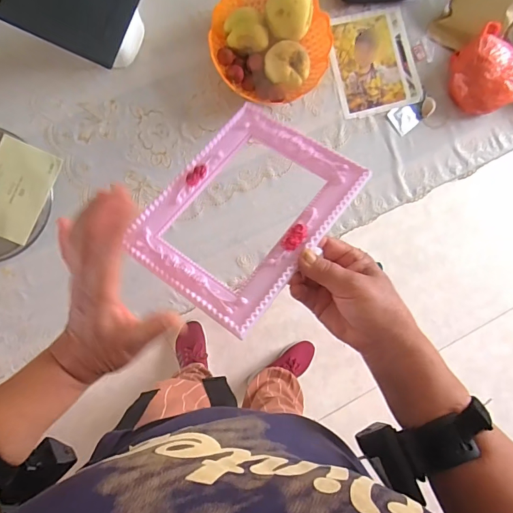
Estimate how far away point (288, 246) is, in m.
0.382
